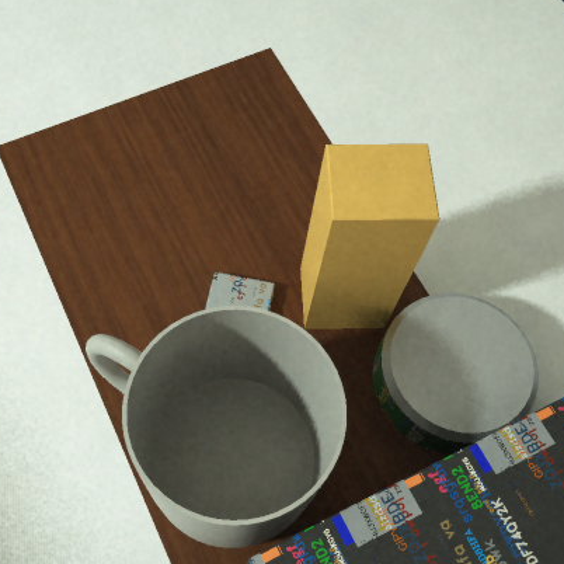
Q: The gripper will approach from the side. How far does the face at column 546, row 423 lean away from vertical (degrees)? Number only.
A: 90
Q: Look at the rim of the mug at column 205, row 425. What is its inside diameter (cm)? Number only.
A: 9.2
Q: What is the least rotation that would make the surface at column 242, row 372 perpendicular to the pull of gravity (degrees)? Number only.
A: 87
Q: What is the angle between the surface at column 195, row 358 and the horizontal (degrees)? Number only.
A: 89
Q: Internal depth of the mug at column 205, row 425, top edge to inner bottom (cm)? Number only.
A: 9.5
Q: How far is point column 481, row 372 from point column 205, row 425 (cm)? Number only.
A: 15.2
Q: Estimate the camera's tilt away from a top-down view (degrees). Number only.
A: 26
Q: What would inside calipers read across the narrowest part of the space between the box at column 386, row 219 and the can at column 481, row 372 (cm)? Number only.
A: 0.4
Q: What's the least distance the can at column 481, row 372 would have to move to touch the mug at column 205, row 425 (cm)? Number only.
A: 4.0
